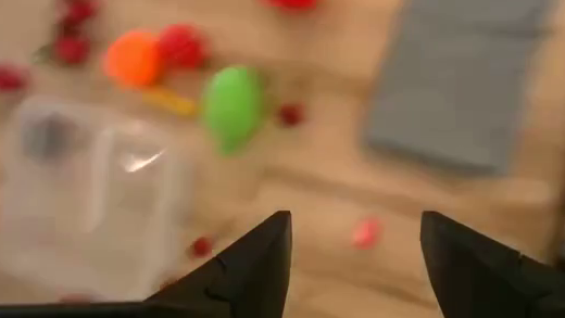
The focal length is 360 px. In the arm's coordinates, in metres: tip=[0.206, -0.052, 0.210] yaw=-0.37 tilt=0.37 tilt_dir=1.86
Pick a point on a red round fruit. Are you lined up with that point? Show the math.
Red round fruit: pixel (179, 43)
Going straight down, the gripper lands at: (401, 169)
Gap right in the image ≈ -0.194 m
Gap up in the image ≈ 0.113 m
Image right, in the arm's axes = (cos(yaw), sin(yaw)) = (cos(-0.37), sin(-0.37)) = (0.932, -0.362)
Image up, in the arm's axes = (-sin(yaw), cos(yaw)) = (0.362, 0.932)
Move = gap right · image right + gap up · image up = -0.194 · (0.932, -0.362) + 0.113 · (0.362, 0.932) = (-0.140, 0.176) m
New position = tip + move = (0.206, -0.052) + (-0.140, 0.176) = (0.066, 0.124) m
Length of the move = √((-0.140)² + 0.176²) = 0.225 m
Lined up (within 0.02 m)? 0.225 ≥ 0.02, so no
